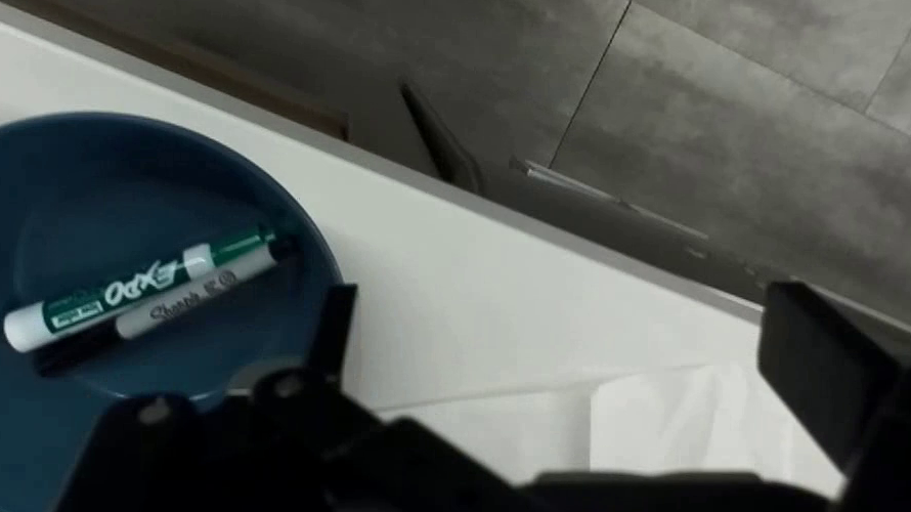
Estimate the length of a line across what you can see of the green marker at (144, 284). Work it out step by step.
True span ≈ 12.3 cm
Edge pixels: (5, 336), (273, 238)
Apparent span = √((273 - 5)² + (336 - 238)²) = 285 px
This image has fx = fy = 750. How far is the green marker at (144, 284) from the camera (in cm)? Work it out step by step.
Distance from the camera = focal length × true span / apparent span = 750 × 12.3 / 285 = 32.4 cm
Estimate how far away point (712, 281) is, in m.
0.442
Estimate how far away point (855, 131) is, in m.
1.358
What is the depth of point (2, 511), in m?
0.297
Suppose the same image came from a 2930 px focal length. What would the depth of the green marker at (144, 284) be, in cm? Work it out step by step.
Distance from the camera = focal length × true span / apparent span = 2930 × 12.3 / 285 = 126.5 cm
